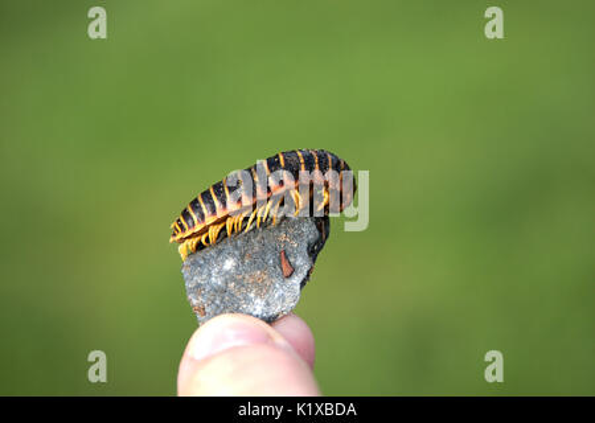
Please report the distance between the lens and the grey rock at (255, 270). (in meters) 0.143 m
